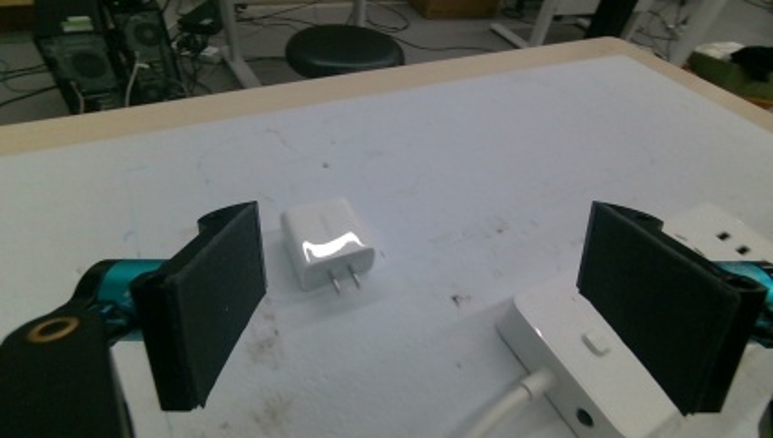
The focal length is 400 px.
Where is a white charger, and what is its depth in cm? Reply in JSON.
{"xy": [330, 250], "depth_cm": 23.6}
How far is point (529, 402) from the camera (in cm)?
21.4
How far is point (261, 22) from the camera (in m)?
2.123
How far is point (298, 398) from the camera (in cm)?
20.2
